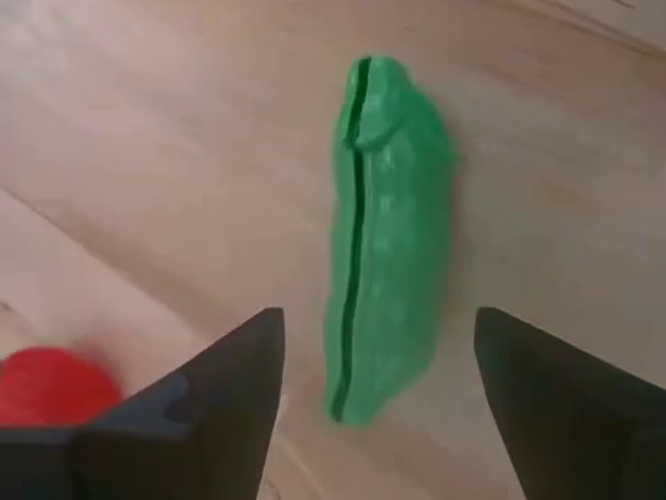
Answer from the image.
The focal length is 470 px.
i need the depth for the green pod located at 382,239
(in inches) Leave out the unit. 4.8
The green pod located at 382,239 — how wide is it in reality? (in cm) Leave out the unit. 3.6
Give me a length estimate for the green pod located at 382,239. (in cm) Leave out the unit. 9.2
